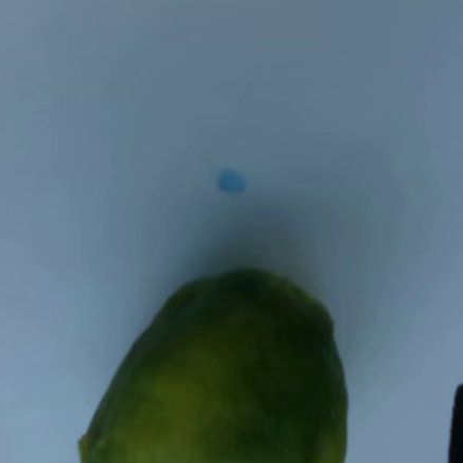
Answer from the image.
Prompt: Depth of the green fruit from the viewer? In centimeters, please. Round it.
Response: 14

